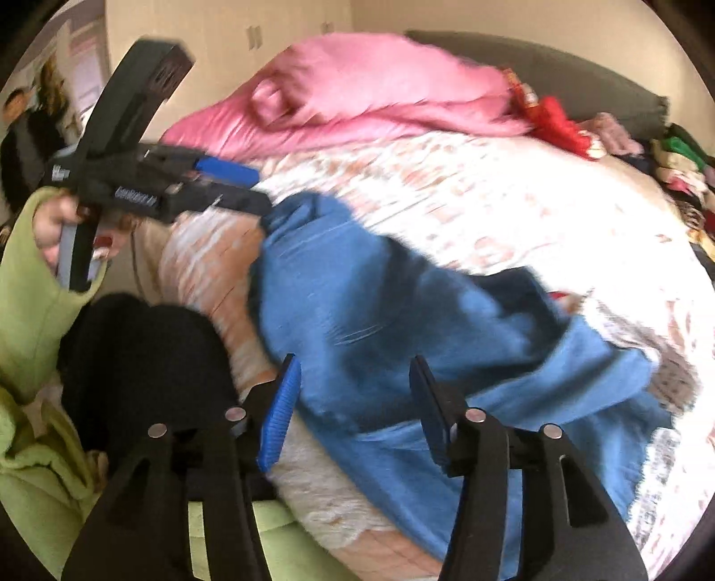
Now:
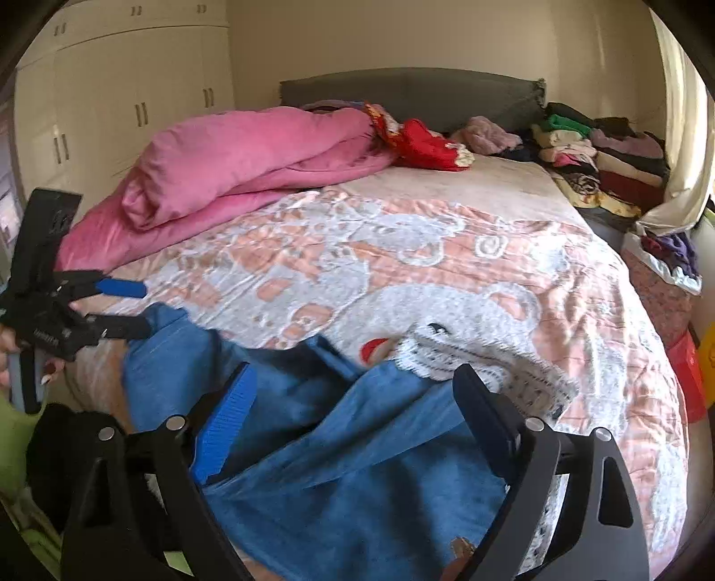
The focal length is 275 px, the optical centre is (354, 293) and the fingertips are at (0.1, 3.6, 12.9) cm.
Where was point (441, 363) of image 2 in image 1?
[615, 332]
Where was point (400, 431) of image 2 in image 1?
[606, 387]
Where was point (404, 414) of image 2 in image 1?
[606, 371]
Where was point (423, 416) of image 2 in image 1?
[622, 376]
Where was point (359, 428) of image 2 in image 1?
[573, 376]
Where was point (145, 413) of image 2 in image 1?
[286, 315]
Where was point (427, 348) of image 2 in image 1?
[603, 314]
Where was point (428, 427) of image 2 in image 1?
[623, 388]
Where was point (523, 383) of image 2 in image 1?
[669, 372]
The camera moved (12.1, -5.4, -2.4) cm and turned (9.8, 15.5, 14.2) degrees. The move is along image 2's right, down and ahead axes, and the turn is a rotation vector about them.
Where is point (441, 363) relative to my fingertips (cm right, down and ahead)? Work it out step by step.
In image 1: (615, 332)
Lens distortion: too large to triangulate
Estimated depth ≈ 25.4 cm
Right of the camera ≈ 8.5 cm
Down from the camera ≈ 6.8 cm
Offset = (right, down, depth) − fingertips = (8.5, 6.8, 25.4) − (0.1, 3.6, 12.9) = (8.4, 3.2, 12.5) cm
Between the fingers? no
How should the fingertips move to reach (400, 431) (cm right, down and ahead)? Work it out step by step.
In image 1: (606, 387)
Lens distortion: too large to triangulate
Estimated depth ≈ 18.3 cm
Right of the camera ≈ 3.4 cm
Down from the camera ≈ 10.2 cm
Offset = (right, down, depth) − fingertips = (3.4, 10.2, 18.3) − (0.1, 3.6, 12.9) = (3.3, 6.6, 5.4) cm
Between the fingers? no
